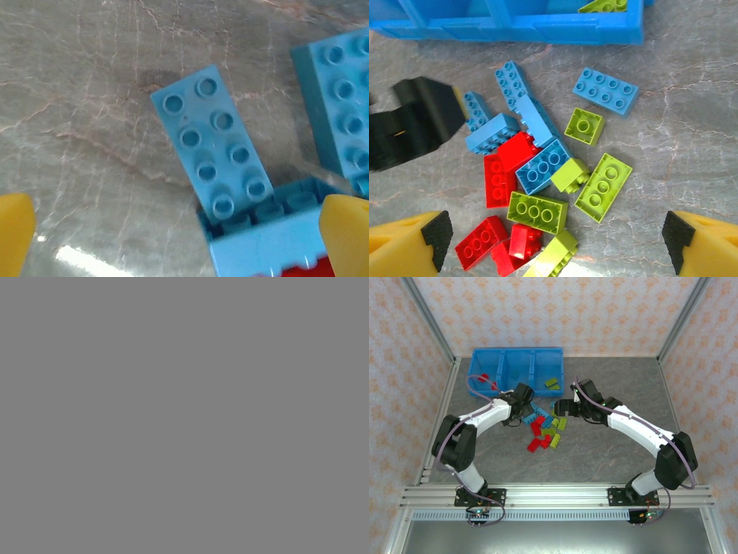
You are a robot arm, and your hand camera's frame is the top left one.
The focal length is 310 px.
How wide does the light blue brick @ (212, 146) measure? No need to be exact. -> 31 millimeters
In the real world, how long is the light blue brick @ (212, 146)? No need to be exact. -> 64 millimeters
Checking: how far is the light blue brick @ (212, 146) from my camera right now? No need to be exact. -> 132 millimeters
